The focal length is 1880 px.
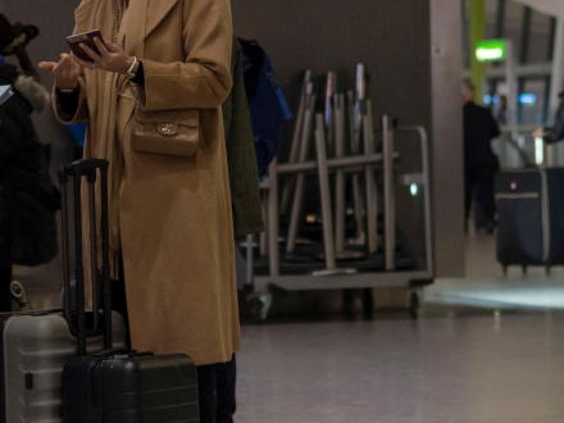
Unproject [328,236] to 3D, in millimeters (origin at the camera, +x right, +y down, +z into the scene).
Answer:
(271, 145, 10882)

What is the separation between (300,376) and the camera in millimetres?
8580

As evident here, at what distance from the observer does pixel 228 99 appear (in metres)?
5.25

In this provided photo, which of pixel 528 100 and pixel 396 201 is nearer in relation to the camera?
pixel 396 201

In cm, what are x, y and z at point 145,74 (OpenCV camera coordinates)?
(-33, -33, 457)

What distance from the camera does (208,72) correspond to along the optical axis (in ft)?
15.3

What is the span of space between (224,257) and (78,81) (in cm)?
59

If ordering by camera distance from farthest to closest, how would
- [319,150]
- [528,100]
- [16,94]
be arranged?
[528,100] → [319,150] → [16,94]

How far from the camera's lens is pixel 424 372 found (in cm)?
865

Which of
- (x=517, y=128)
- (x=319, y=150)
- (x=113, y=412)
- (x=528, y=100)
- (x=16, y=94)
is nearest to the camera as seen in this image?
(x=113, y=412)

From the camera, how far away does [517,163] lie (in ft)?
97.4

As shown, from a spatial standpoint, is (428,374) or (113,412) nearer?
(113,412)

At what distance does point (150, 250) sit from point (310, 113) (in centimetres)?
646

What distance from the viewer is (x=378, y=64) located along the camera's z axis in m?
11.7

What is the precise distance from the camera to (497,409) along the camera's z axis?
24.1 ft

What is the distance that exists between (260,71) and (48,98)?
0.86 metres

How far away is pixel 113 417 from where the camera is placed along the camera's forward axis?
4.53 metres

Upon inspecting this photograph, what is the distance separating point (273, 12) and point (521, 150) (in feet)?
52.7

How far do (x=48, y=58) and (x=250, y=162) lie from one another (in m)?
6.05

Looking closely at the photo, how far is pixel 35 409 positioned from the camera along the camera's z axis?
183 inches

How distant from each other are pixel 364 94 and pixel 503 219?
15.7ft

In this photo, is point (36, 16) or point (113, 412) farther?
point (36, 16)

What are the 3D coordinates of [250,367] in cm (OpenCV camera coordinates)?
(-15, 74, 897)
